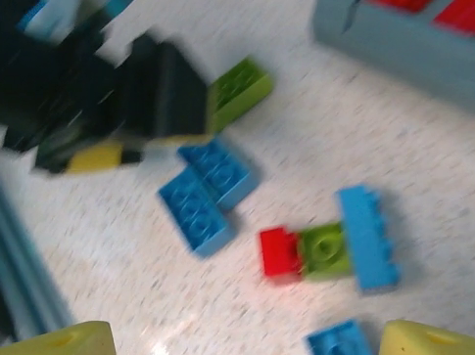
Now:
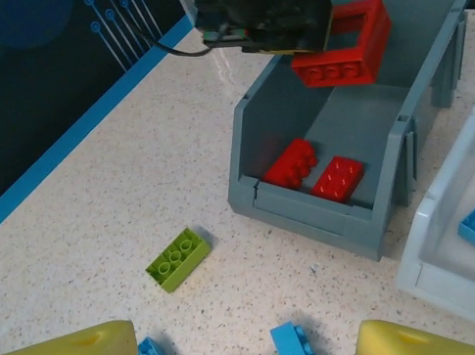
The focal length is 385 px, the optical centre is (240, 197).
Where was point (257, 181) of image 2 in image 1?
out of view
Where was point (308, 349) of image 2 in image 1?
[380, 221]
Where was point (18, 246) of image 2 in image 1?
hidden
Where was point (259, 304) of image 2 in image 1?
[323, 161]
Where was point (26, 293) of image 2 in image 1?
hidden
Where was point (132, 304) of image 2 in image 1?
hidden
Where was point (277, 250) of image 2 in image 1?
[359, 101]
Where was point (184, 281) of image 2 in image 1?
[237, 119]
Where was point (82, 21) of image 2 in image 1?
out of view
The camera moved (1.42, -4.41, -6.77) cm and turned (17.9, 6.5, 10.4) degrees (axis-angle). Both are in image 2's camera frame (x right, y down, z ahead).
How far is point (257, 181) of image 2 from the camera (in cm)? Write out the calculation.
Match in image 1: out of view, so can't triangulate
Depth: about 36.6 cm
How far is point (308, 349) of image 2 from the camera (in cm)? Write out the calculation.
Match in image 1: (380, 221)
Lens distortion: small
With the camera's turn undone = (380, 221) rotated by (-17.9, -6.5, -10.4) degrees = (352, 321)
Disparity in x = 352 - 308 = 44 px
Pixels from centre = 352 - 240 = 112 px
Depth = (focal length * move right - pixels from centre * move ahead) / disparity = (385 * 1.42 - 112 * (-6.77)) / 44 = (546.7 - (-758.24)) / 44 = 1304.94 / 44 = 29.7 cm
